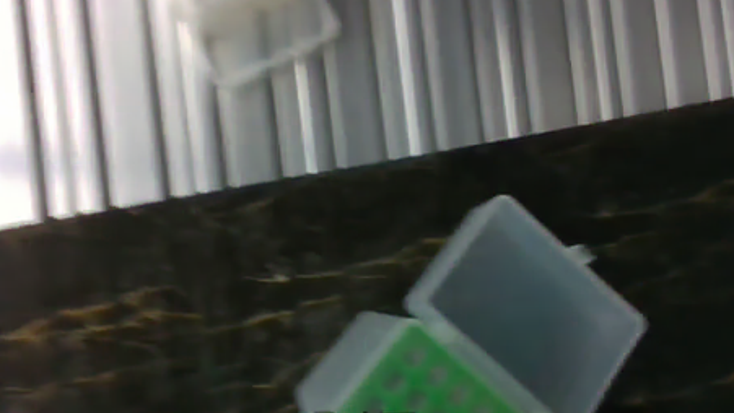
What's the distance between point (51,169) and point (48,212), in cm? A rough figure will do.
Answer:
3cm
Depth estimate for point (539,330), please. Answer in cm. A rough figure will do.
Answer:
51cm
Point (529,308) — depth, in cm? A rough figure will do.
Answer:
51cm
